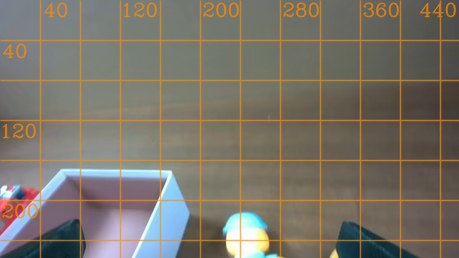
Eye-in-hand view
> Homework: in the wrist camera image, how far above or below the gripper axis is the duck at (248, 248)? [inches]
6.4 inches down
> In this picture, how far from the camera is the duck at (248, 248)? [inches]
11.4 inches
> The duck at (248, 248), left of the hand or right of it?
right
